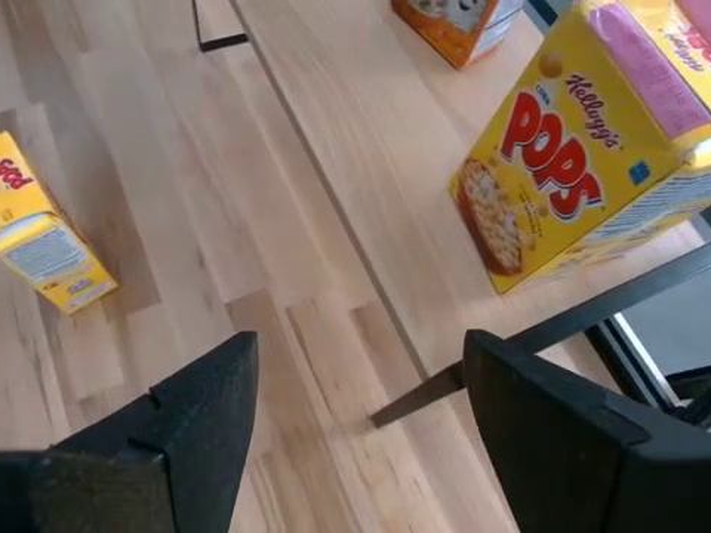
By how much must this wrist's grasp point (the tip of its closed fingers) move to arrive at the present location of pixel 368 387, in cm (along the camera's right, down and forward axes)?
(0.7, 7.6, 26.8)

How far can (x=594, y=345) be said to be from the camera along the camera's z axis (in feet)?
1.404

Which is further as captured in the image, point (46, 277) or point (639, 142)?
point (46, 277)

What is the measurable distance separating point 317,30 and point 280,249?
17.6cm

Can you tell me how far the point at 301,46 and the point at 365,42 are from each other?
1.70 inches

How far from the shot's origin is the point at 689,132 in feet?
0.508

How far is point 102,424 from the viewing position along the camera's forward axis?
0.063 meters

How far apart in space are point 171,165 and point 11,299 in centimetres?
17.1

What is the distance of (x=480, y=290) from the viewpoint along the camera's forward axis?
0.261 m

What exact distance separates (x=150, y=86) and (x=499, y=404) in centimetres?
47.7

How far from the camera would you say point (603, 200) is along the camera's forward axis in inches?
7.29

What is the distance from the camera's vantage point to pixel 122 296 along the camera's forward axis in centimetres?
37.0

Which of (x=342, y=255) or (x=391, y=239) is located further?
(x=342, y=255)

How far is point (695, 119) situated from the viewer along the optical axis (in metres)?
0.155

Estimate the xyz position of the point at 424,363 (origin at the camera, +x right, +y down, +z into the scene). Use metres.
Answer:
(0.033, 0.048, 0.240)

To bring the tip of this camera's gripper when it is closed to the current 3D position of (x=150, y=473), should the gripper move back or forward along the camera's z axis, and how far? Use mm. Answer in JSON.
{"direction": "back", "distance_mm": 56}

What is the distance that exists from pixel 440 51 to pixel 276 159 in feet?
0.609

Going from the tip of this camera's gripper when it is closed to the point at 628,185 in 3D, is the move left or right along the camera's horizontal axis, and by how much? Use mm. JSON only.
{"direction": "right", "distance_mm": 93}

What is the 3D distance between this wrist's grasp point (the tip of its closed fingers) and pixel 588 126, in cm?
13.2

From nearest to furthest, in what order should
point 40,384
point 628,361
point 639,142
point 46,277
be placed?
point 639,142
point 46,277
point 40,384
point 628,361

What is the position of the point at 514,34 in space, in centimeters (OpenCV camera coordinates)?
(11.1, -16.3, 34.5)

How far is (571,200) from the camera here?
7.86 inches

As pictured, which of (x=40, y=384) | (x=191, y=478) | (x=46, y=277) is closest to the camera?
(x=191, y=478)

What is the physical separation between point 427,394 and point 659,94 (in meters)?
0.158

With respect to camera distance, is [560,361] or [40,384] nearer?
[40,384]

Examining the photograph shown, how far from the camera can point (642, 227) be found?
21.3 centimetres

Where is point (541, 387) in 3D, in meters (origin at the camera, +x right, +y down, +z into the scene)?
(0.029, 0.019, 0.077)
